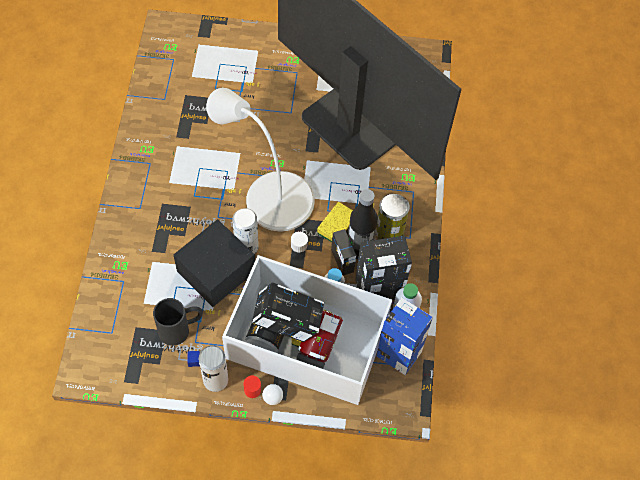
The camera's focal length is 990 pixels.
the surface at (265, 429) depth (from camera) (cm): 280
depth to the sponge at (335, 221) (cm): 226
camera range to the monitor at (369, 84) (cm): 222
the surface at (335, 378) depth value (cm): 199
